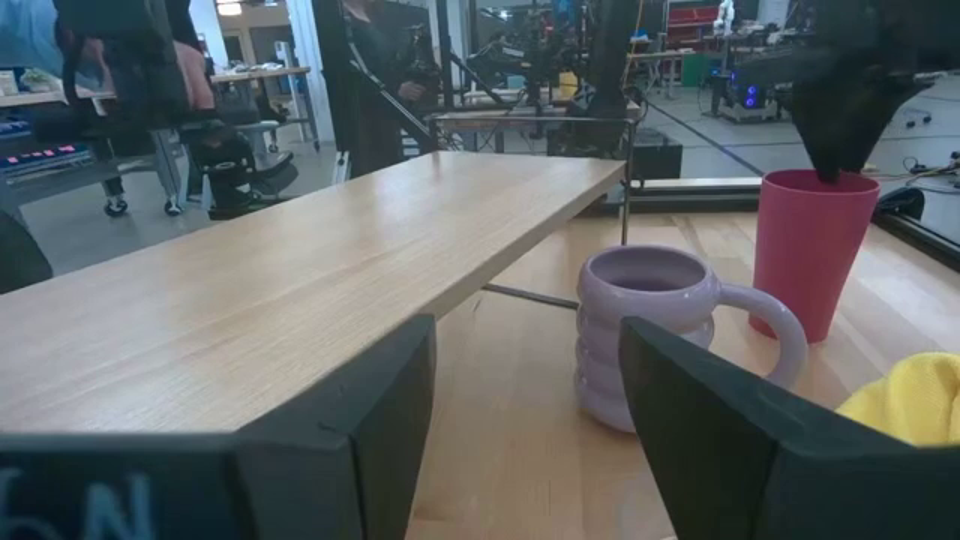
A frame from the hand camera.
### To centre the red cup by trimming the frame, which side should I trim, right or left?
Left

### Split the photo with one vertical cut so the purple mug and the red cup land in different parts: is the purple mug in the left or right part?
Left

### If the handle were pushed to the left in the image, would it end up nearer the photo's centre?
Yes

